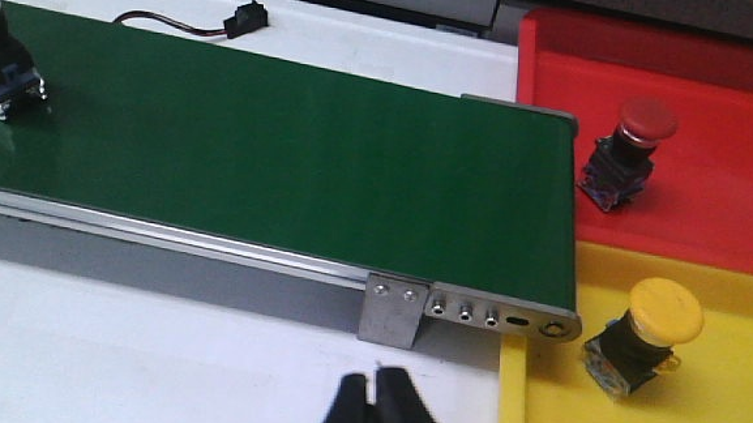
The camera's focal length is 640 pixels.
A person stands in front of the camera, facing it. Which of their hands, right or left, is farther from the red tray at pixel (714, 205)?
right
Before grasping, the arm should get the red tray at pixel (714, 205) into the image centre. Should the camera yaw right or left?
right
